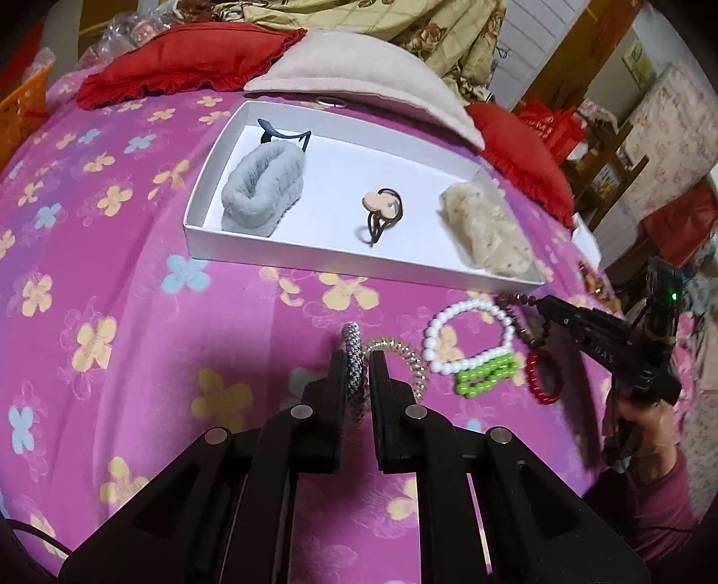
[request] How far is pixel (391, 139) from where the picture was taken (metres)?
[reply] 0.311 m
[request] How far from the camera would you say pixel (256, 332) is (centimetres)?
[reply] 16.2 cm
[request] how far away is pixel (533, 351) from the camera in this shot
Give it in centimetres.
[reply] 23.9 cm
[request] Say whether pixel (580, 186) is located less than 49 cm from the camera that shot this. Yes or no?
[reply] no
